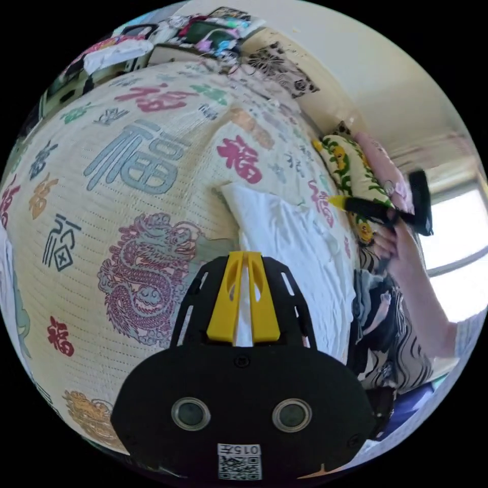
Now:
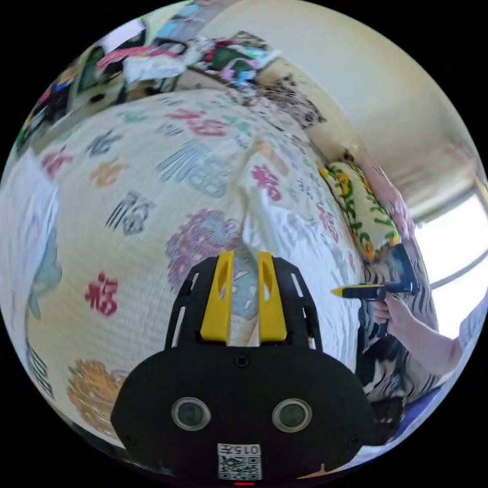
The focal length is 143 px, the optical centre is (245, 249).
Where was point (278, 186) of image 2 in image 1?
[258, 163]
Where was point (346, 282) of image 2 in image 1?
[340, 273]
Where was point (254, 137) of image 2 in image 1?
[229, 105]
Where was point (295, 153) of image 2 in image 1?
[283, 123]
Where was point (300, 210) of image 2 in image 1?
[287, 192]
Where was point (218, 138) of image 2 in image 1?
[175, 110]
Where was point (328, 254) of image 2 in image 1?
[321, 246]
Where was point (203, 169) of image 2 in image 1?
[145, 156]
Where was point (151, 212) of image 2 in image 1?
[77, 237]
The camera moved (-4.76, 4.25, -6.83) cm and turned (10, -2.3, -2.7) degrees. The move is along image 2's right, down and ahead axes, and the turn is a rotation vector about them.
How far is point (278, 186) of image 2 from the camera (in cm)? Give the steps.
Match in image 1: (258, 163)
Lens distortion: too large to triangulate
Estimated depth ≈ 37.8 cm
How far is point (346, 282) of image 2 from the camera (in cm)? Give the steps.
Match in image 1: (340, 273)
Lens distortion: too large to triangulate
Estimated depth ≈ 45.4 cm
